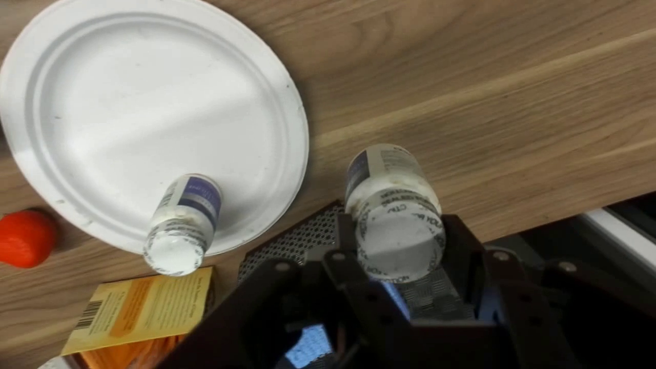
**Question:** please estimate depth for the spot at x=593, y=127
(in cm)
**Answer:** Approx. 34.4cm.

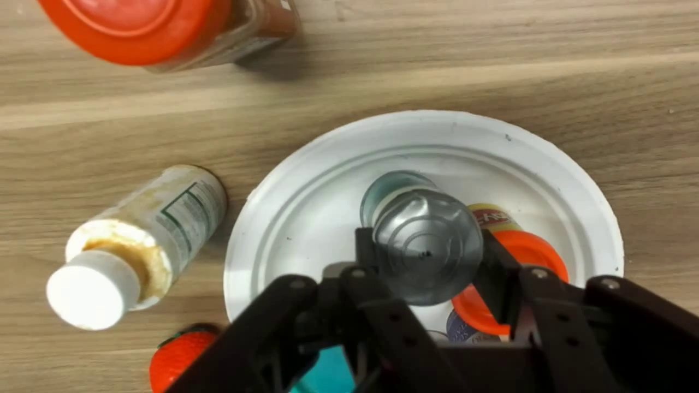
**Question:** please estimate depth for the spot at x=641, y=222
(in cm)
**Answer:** Approx. 22.2cm.

